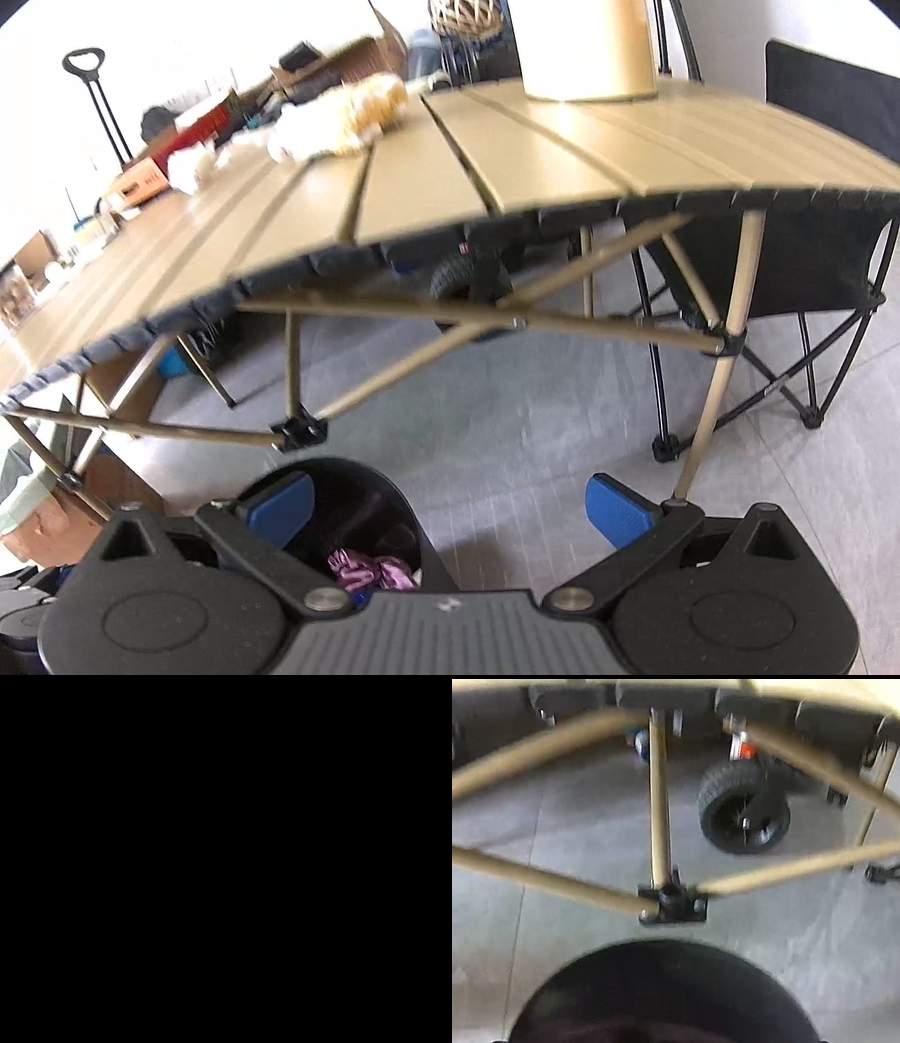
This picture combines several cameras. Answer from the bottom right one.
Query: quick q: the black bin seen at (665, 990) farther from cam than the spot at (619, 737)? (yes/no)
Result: No.
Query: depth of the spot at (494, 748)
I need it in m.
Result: Looks like 1.154 meters.
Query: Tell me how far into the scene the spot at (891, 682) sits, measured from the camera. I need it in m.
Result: It's about 0.195 meters away.
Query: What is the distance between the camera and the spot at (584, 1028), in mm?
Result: I'd say 370 millimeters.
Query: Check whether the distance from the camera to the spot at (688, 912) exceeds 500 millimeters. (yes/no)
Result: No.
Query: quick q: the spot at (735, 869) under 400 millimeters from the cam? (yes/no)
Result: No.
